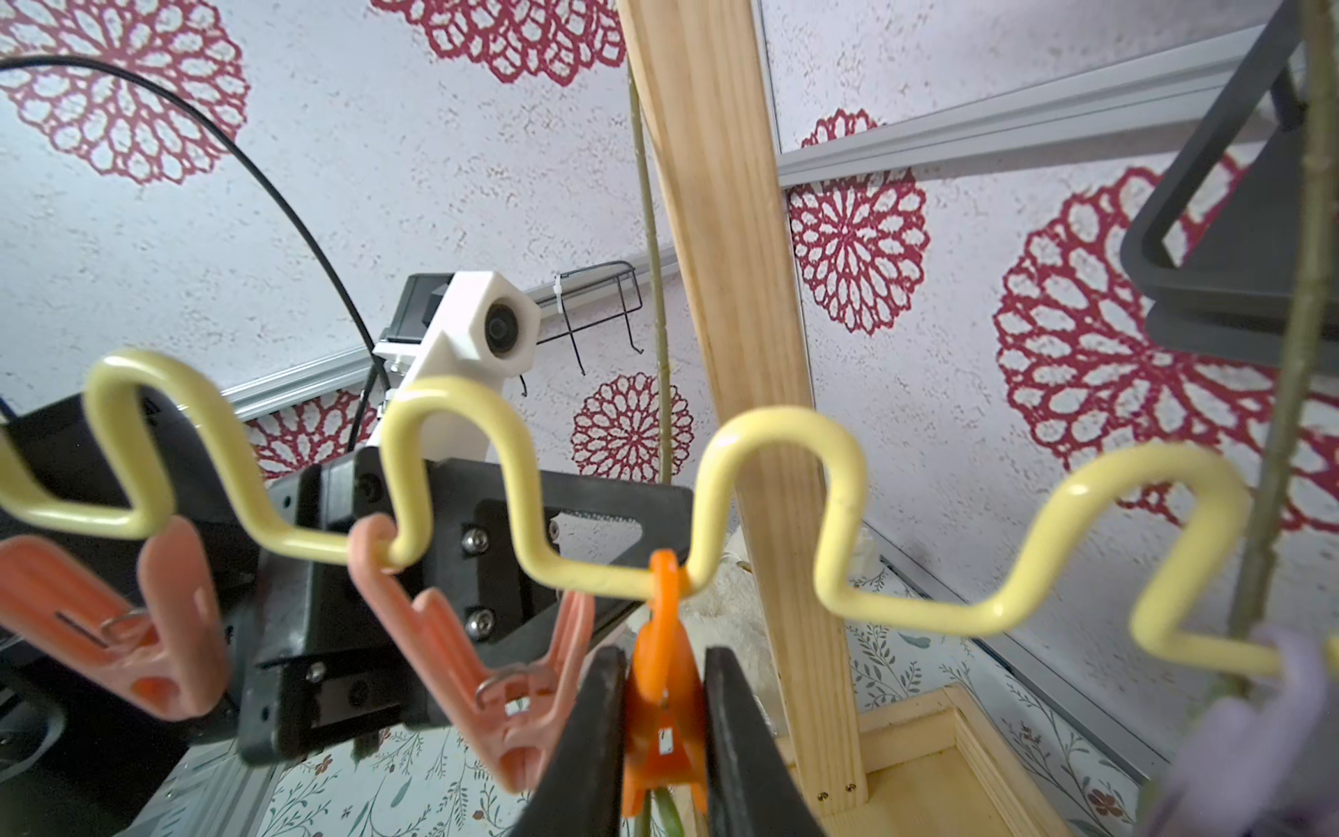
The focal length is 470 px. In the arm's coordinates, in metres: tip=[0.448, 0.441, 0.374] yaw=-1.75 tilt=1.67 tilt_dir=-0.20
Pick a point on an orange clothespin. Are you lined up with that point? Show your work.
Orange clothespin: pixel (664, 709)
Where the gripper would land if it went straight down: (667, 676)
Gap right in the picture ≈ 0.001 m
Gap up in the picture ≈ -0.011 m
Picture right, in the arm's axes = (cos(yaw), sin(yaw)) = (cos(-1.75), sin(-1.75)) = (-0.178, -0.984)
Picture up, in the arm's axes = (-sin(yaw), cos(yaw)) = (0.984, -0.178)
Move = gap right × picture right + gap up × picture up = 0.001 × (-0.178, -0.984) + (-0.011) × (0.984, -0.178) = (-0.011, 0.001) m
New position = tip + move = (0.448, 0.441) + (-0.011, 0.001) = (0.437, 0.442) m
Length of the move = √((-0.011)² + 0.001²) = 0.011 m
Lined up (within 0.02 m)? 0.011 < 0.02, so yes
